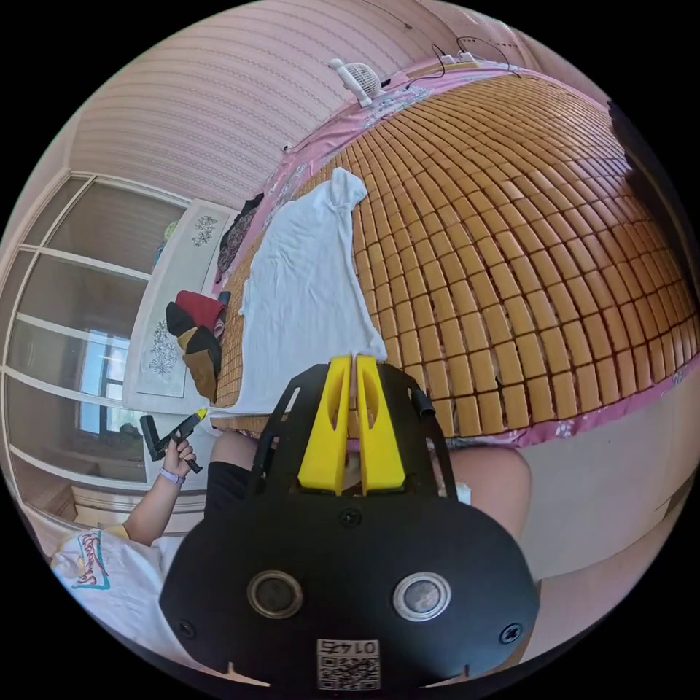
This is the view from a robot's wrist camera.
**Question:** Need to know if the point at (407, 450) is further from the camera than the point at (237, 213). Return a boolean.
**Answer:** False

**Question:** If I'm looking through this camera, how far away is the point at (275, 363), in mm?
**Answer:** 412 millimetres

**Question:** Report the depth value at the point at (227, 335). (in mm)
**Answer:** 758 millimetres

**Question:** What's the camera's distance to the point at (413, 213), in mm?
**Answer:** 242 millimetres

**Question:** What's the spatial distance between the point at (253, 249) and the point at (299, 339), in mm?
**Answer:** 686 millimetres

